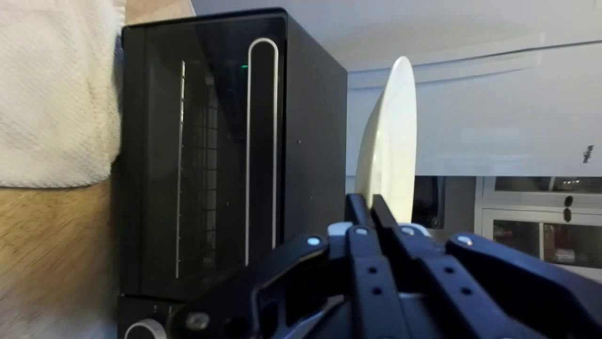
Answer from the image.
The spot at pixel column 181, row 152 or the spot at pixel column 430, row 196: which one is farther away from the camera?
The spot at pixel column 430, row 196, by depth.
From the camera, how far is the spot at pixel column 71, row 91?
The depth is 33.4 centimetres.
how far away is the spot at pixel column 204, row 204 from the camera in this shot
About 35.4 centimetres from the camera.
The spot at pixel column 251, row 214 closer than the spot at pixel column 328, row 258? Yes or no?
no
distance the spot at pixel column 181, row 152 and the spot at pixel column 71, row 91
I'd say 11.5 centimetres.
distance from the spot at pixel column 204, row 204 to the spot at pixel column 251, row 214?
Around 6.5 centimetres, point to point.
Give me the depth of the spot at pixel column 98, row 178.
36.2 centimetres.
